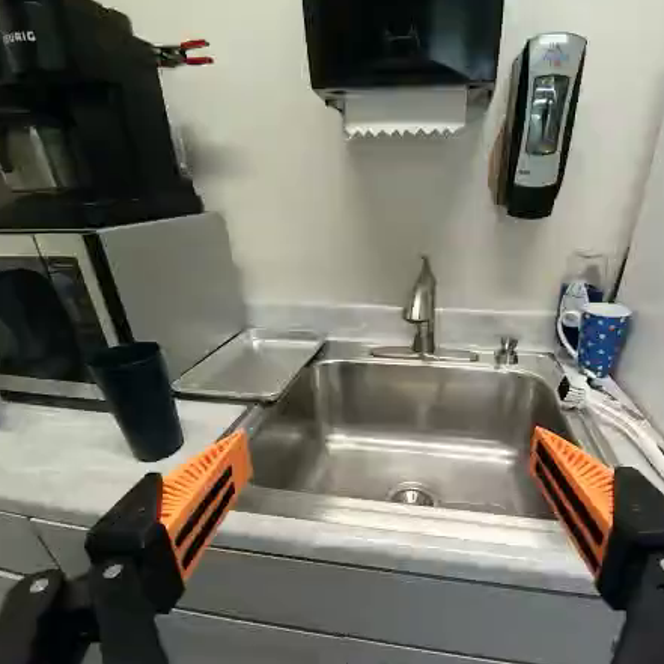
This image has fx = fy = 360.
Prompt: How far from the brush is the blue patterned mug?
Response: Around 24.9 cm

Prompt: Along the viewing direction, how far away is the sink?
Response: Around 84.3 cm

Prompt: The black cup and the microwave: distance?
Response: Around 26.2 cm

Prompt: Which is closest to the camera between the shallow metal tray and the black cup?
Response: The black cup

